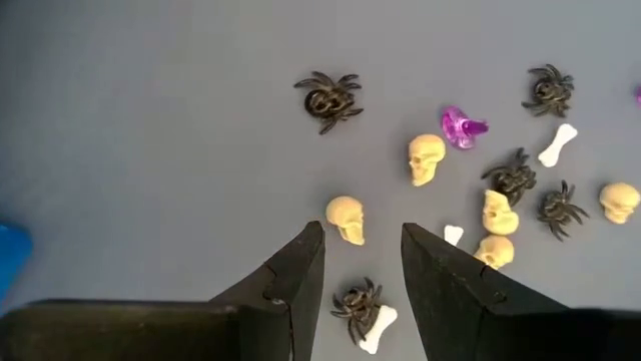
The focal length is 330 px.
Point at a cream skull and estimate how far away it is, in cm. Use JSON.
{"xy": [428, 144], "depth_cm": 14.9}
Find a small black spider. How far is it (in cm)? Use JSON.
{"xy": [331, 98], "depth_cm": 14.7}
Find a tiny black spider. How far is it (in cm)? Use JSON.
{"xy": [557, 211], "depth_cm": 18.0}
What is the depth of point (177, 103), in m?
0.14
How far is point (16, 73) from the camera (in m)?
0.12
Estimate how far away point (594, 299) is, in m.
0.20
